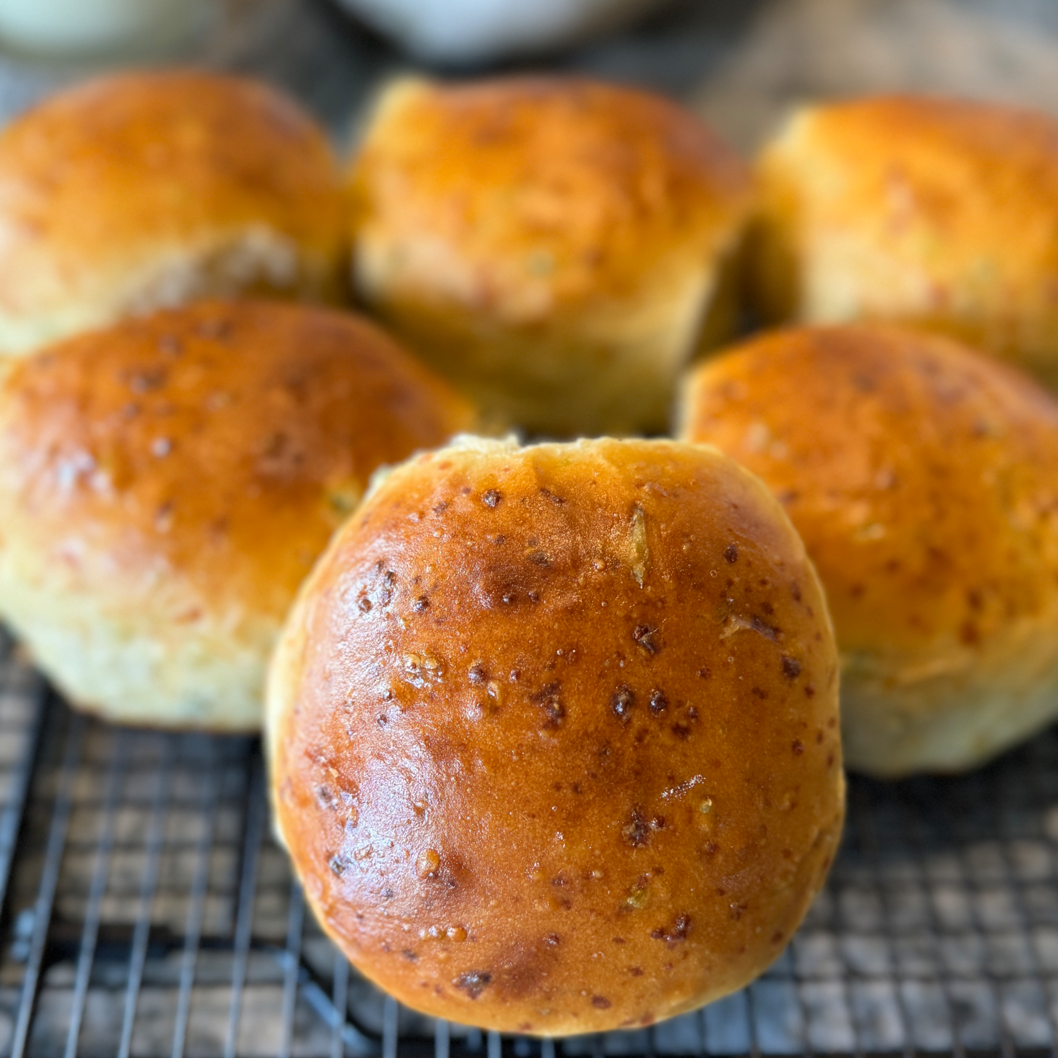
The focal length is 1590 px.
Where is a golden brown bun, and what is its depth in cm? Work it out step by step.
Location: (559, 734)
Edge pixels: (516, 1030), (605, 442)
Size in pixels = √((605 − 516)² + (1030 − 442)²) = 595 px
Physical size ≈ 8.6 cm
Distance from the camera = focal length × physical size / size in pixels = 1590 × 8.6 / 595 = 23.0 cm
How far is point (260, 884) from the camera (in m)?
0.298
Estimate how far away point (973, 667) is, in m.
0.275
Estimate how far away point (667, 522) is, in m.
0.233
